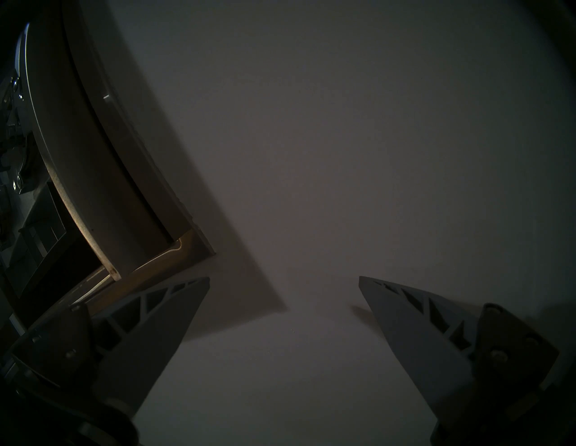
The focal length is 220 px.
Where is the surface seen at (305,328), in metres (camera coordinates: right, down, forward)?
(0.019, 0.096, 0.191)

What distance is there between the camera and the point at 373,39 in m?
0.117

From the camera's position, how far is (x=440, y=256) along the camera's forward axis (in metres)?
0.159

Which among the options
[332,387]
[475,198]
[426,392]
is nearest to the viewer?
[426,392]

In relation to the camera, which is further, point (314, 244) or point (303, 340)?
point (303, 340)

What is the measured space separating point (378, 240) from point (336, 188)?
52 mm

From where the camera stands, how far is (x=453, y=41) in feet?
0.359

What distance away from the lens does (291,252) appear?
0.168 m

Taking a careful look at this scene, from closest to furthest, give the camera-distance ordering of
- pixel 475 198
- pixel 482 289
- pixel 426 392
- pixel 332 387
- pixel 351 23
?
pixel 426 392 → pixel 351 23 → pixel 475 198 → pixel 482 289 → pixel 332 387

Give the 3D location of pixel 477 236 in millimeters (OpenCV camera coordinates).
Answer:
(152, 12, 151)

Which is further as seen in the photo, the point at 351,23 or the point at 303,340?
the point at 303,340

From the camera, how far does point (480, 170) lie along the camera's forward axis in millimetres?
136

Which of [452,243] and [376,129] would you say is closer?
[376,129]

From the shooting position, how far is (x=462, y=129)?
12.8cm

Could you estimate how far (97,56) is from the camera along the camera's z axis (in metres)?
0.128

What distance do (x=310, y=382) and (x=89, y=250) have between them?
237mm

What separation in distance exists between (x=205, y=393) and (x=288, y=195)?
269 mm

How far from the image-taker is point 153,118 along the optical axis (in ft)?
0.469

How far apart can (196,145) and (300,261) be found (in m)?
0.114

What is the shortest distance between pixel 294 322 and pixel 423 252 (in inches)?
4.78

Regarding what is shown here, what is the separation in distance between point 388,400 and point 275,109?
32.1 centimetres

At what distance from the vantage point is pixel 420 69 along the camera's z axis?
4.71 inches

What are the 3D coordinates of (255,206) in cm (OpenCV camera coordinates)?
(-2.1, -1.1, 15.8)
